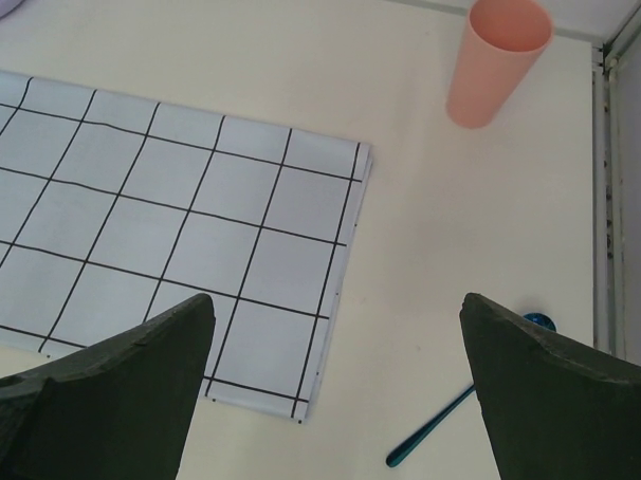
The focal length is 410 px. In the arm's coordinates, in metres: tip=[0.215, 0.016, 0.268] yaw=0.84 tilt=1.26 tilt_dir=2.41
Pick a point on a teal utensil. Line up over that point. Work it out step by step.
Teal utensil: at (407, 446)
Where the gripper would land: (335, 370)
Offset right in the image ≈ 0.066 m
Offset up in the image ≈ -0.068 m
Image right, in the arm's axes = (cos(yaw), sin(yaw)) = (cos(0.84), sin(0.84)) = (0.667, 0.745)
Image up, in the arm's axes = (-sin(yaw), cos(yaw)) = (-0.745, 0.667)
Move = offset right * image right + offset up * image up = 0.066 * (0.667, 0.745) + (-0.068) * (-0.745, 0.667) = (0.095, 0.004) m
New position = tip + move = (0.215, 0.016) + (0.095, 0.004) = (0.310, 0.020) m
Length of the move = sqrt(0.095^2 + 0.004^2) = 0.095 m
Lined up to begin with (within 0.02 m)? 0.095 >= 0.02, so no
